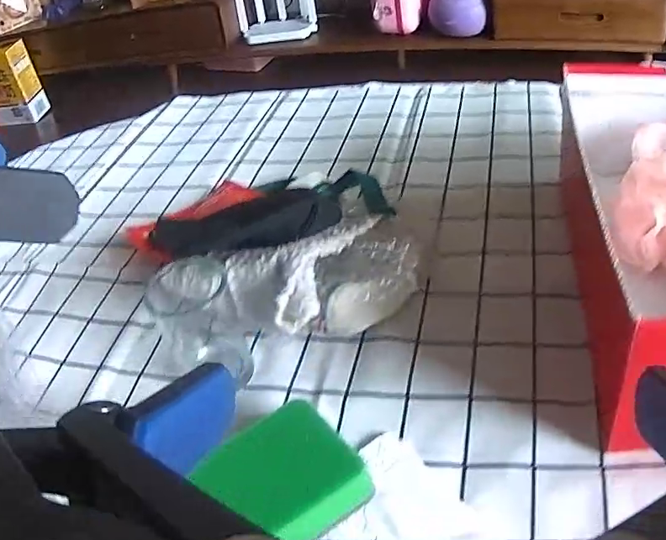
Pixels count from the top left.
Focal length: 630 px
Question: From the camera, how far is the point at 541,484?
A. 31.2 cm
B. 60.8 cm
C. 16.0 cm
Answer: A

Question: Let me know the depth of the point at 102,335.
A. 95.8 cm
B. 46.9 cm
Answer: B

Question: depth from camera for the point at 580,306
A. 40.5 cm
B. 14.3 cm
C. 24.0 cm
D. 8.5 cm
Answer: A

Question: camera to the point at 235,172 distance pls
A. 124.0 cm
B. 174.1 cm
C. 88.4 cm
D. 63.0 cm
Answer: D

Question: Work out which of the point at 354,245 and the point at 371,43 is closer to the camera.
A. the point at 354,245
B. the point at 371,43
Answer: A

